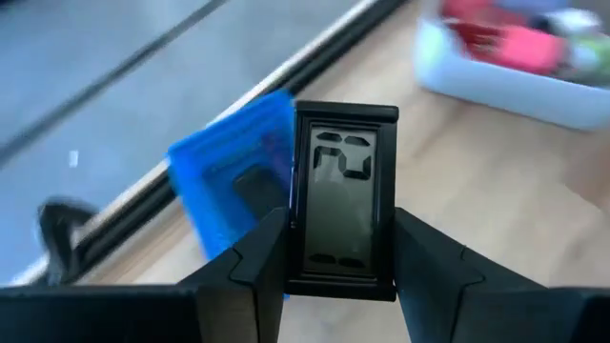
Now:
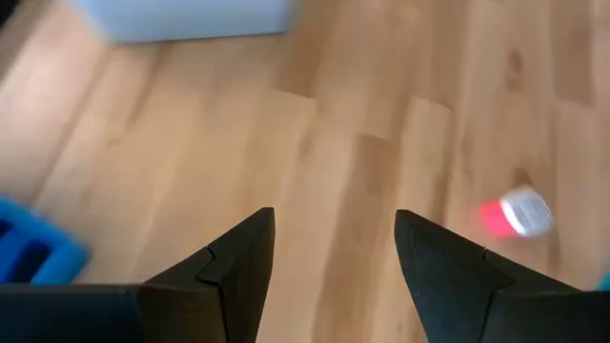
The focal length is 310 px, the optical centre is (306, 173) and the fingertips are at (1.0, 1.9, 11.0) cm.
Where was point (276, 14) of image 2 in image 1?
[598, 120]
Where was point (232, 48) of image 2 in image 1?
[528, 126]
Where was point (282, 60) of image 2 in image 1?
[575, 157]
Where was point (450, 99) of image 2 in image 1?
out of view
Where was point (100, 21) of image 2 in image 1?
[426, 71]
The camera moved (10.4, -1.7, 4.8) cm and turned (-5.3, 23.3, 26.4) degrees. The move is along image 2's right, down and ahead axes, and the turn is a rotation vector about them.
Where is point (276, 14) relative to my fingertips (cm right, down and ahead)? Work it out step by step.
In image 1: (598, 120)
Lens distortion: small
Without the rotation = (598, 120) rotated by (5.3, -23.3, -26.4) degrees = (381, 28)
Disparity in x = 381 - 276 = 105 px
Pixels from centre = 381 - 306 = 75 px
Depth = (focal length · move right - pixels from centre · move ahead) / disparity = (310 · 10.4 - 75 · 4.8) / 105 = (3224 - 360) / 105 = 2864 / 105 = 27.3 cm
Right of the camera ≈ -2.7 cm
Down from the camera ≈ -14.2 cm
Offset = (right, down, depth) - fingertips = (-2.7, -14.2, 27.3) - (1.0, 1.9, 11.0) = (-3.7, -16.1, 16.3) cm
Between the fingers? no
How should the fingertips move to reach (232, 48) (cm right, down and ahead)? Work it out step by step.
In image 1: (528, 126)
Lens distortion: small
Without the rotation = (528, 126) rotated by (5.3, -23.3, -26.4) degrees = (339, 50)
Disparity in x = 339 - 232 = 107 px
Pixels from centre = 339 - 306 = 33 px
Depth = (focal length · move right - pixels from centre · move ahead) / disparity = (310 · 10.4 - 33 · 4.8) / 107 = (3224 - 158.4) / 107 = 3065.6 / 107 = 28.7 cm
Right of the camera ≈ -7.0 cm
Down from the camera ≈ -11.7 cm
Offset = (right, down, depth) - fingertips = (-7.0, -11.7, 28.7) - (1.0, 1.9, 11.0) = (-8.0, -13.6, 17.7) cm
Between the fingers? no
